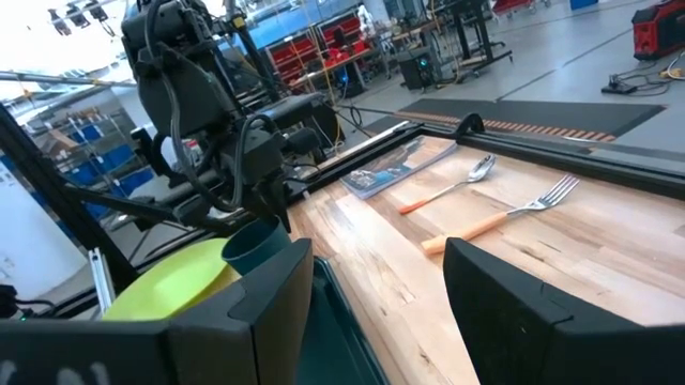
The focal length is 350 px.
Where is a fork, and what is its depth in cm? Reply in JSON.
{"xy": [550, 198], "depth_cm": 42.8}
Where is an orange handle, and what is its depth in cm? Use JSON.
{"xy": [434, 245], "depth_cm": 43.9}
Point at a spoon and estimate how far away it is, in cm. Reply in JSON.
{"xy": [478, 171], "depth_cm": 55.2}
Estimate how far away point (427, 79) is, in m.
4.63
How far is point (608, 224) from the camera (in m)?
0.35
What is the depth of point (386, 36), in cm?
471.1
